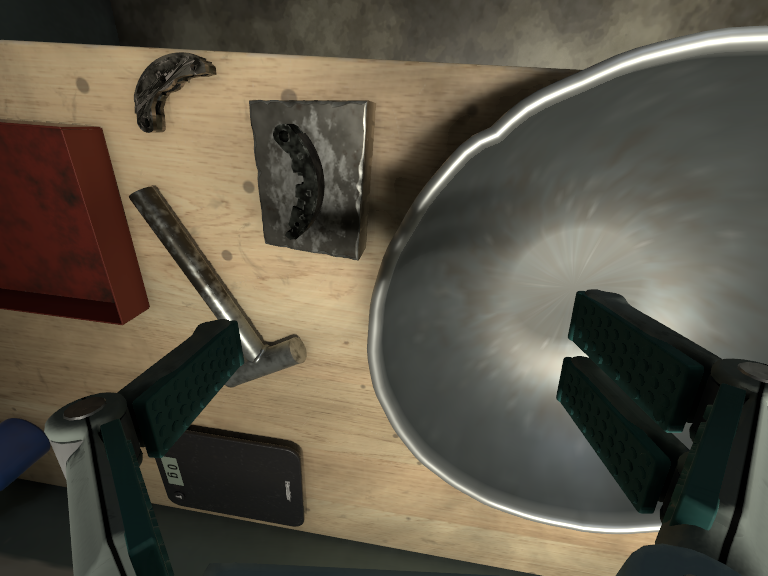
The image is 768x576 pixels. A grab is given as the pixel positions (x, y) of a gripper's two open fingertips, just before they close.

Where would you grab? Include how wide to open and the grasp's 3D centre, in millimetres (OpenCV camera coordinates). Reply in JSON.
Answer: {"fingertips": [[146, 56], [185, 105]], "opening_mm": 44, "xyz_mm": [-184, -174, 290]}

